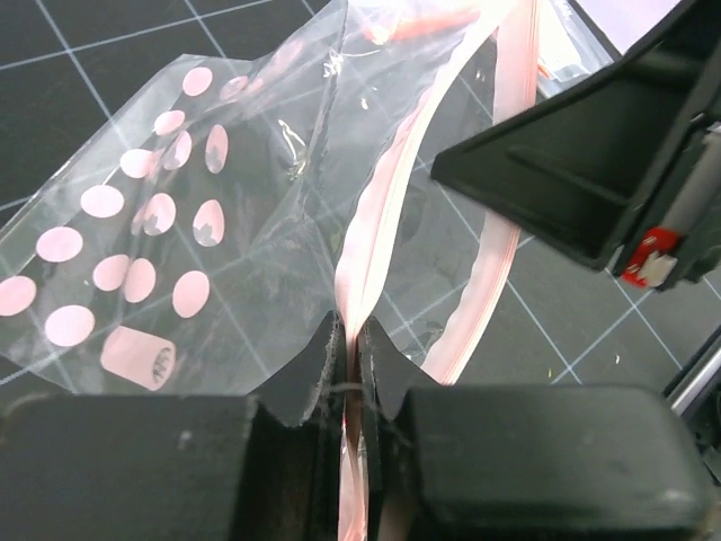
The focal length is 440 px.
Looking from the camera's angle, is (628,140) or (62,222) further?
(62,222)

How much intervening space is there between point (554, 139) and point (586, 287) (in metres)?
0.295

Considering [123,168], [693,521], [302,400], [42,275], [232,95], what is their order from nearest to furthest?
[693,521]
[302,400]
[42,275]
[123,168]
[232,95]

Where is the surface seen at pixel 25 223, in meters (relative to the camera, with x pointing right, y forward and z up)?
(-0.222, 0.289, 0.033)

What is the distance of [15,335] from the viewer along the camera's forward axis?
0.875 ft

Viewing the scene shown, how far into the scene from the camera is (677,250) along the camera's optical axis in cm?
12.5

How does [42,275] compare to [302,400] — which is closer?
[302,400]

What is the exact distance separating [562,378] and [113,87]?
0.431 m

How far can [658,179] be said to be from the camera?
5.17 inches

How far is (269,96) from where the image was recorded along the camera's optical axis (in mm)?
371

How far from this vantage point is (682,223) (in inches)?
5.11

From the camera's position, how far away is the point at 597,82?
0.137m

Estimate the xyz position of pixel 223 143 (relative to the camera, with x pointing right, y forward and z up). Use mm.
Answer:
(-108, 344, 101)

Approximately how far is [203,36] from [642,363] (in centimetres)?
48.4

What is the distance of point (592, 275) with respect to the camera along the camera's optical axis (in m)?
0.412

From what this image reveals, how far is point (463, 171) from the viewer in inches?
6.93

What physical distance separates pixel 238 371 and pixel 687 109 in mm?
267
